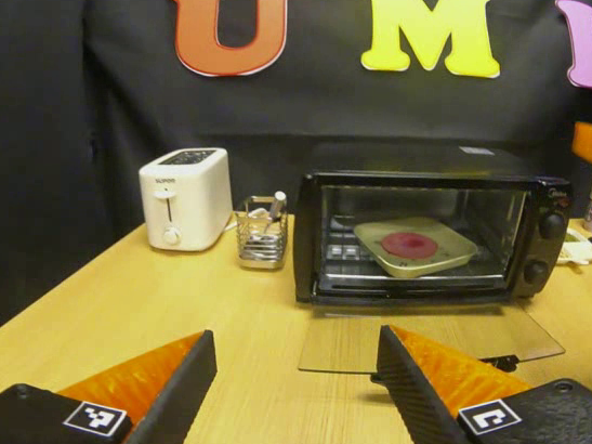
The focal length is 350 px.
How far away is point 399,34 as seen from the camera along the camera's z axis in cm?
66.5

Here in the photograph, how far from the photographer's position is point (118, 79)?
0.714 meters

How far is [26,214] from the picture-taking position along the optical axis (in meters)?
0.612

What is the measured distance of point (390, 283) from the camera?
0.412 metres

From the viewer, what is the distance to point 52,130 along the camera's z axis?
631 millimetres

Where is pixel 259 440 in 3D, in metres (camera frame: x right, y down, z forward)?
(-0.032, 0.215, 0.242)

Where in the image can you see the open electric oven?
[430,237]

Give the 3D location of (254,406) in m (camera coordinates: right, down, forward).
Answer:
(-0.038, 0.197, 0.280)

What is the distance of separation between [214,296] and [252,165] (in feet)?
1.487

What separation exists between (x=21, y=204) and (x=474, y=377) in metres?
0.845

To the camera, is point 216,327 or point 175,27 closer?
point 216,327

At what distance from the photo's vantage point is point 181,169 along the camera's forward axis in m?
0.509

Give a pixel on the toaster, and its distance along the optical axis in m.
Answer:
(185,198), 0.517 m

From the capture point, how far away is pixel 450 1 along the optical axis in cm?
61.3

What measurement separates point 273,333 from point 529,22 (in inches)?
38.06

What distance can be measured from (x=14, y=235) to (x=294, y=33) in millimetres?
834

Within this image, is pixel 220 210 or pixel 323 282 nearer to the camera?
pixel 323 282

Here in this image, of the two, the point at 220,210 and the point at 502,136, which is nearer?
the point at 220,210

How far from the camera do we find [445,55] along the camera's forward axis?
0.672 metres
